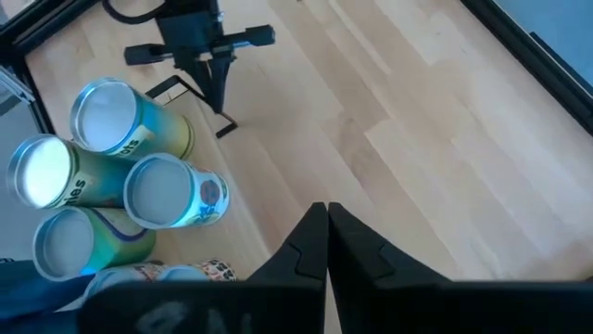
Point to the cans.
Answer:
(167, 189)

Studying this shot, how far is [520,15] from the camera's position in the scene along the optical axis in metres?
0.442

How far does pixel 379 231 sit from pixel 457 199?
0.385ft

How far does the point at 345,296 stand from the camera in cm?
7.9

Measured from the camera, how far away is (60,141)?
265mm

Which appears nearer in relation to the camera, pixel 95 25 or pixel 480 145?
pixel 480 145

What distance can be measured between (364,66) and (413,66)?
0.075 metres

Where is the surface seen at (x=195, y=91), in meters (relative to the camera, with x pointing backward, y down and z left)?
(-0.498, -0.125, 0.168)

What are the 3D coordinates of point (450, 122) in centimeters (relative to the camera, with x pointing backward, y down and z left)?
(-44.1, -6.6, -22.6)

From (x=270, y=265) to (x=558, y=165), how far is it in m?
0.498

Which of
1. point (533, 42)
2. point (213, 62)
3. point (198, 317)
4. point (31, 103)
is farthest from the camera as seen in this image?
point (31, 103)

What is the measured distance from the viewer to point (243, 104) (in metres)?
0.509

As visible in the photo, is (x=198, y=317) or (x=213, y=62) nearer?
(x=198, y=317)

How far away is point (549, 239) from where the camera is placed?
394mm

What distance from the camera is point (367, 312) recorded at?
0.205 ft

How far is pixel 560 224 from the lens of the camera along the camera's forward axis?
0.394m

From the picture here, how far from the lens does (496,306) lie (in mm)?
35

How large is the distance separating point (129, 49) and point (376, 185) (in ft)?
1.216
